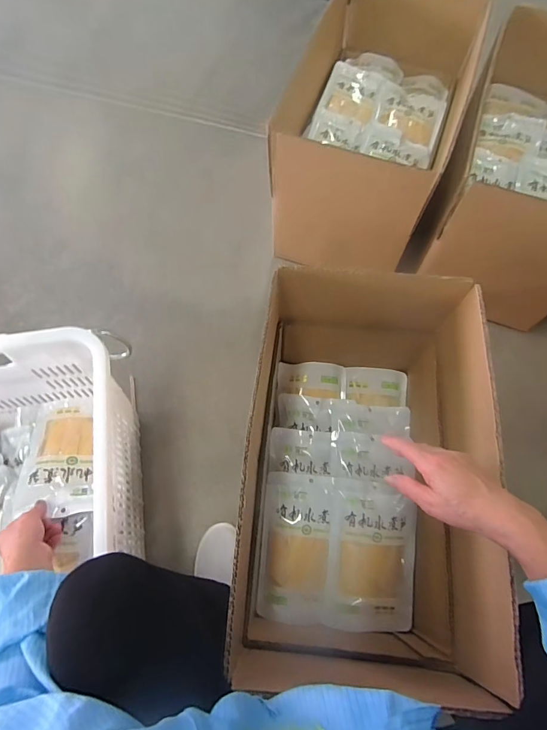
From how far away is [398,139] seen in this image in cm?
92.9

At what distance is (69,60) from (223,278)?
3.347 feet

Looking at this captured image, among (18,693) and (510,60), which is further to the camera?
(510,60)

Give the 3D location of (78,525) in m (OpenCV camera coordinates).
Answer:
(-0.311, 0.257, 0.632)

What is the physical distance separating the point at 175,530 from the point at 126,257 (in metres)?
0.680

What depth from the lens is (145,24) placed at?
1.532 metres

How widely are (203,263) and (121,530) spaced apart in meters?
0.682

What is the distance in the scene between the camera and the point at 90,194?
1114 mm

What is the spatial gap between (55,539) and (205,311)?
573 millimetres

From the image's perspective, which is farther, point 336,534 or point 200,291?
point 200,291

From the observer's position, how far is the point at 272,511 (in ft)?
2.353

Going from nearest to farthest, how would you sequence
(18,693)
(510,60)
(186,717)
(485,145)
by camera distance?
1. (186,717)
2. (18,693)
3. (485,145)
4. (510,60)

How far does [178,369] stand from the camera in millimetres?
909

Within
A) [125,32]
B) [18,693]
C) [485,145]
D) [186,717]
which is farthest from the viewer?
[125,32]

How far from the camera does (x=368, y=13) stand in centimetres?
102.0

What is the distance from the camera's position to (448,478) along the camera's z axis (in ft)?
1.305

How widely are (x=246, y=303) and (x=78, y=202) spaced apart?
21.63 inches

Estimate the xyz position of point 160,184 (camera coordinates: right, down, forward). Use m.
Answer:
(-0.309, -0.493, 1.139)

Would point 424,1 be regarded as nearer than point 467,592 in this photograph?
No

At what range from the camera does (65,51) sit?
1408 mm

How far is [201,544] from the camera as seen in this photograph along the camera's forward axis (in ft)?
2.445

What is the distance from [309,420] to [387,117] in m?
0.737

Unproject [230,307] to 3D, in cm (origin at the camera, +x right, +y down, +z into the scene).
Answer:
(-10.4, -13.6, 98.1)
